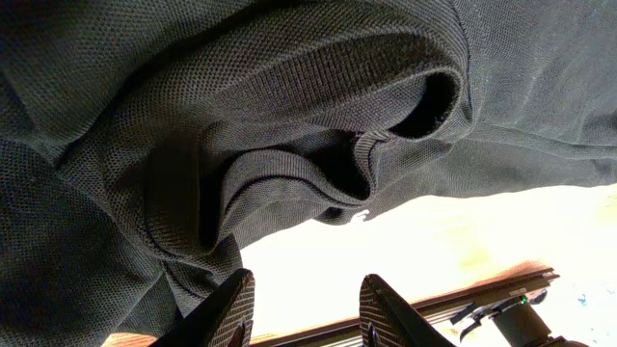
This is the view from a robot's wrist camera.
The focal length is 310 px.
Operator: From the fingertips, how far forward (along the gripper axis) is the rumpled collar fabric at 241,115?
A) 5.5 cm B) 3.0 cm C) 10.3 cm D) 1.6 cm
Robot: D) 1.6 cm
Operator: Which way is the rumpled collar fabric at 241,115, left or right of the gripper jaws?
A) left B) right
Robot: A) left
